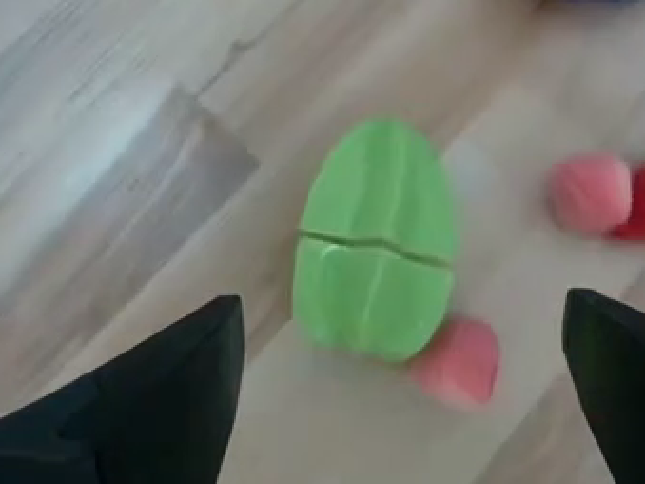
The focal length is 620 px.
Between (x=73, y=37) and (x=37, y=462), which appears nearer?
(x=37, y=462)

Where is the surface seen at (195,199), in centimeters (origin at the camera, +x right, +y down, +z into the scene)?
(-4.4, -1.5, 21.3)

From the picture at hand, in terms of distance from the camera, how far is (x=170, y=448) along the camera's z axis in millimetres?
76

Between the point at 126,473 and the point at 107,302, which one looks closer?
the point at 126,473

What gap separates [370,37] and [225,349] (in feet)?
0.53

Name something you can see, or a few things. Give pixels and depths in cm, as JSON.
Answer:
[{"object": "star fruit", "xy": [377, 241], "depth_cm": 18.0}]

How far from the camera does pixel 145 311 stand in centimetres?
21.0

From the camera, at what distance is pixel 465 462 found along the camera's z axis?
222 millimetres

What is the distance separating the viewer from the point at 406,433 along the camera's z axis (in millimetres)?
220

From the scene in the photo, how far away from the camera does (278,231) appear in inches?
8.53

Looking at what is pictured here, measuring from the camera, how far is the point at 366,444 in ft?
0.71

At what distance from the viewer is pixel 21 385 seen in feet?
0.67

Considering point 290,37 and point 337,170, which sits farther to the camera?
point 290,37

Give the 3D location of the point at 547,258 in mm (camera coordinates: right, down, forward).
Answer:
(85, 6, 229)

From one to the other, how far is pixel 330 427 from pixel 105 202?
10.8 centimetres

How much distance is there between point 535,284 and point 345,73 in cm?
10.5

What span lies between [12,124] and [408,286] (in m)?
0.14

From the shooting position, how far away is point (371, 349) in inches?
7.35
